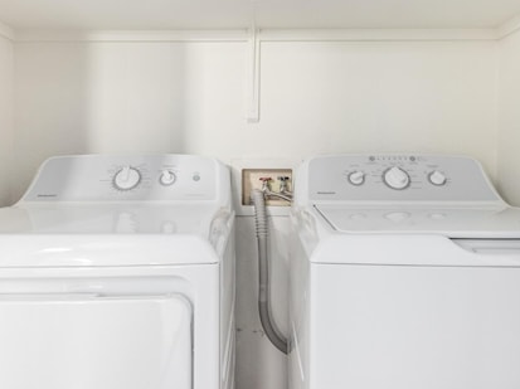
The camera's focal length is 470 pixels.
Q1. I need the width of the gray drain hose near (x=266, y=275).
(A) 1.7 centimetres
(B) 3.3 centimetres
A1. B

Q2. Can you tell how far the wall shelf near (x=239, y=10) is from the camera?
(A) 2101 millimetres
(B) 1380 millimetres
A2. B

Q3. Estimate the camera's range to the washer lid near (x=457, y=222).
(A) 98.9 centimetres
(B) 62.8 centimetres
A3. A

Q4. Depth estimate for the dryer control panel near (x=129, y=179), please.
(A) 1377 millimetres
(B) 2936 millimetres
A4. A

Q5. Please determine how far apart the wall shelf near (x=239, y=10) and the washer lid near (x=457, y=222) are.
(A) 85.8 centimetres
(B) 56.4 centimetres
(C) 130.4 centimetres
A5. A

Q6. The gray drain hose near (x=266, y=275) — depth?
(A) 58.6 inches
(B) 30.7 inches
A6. A

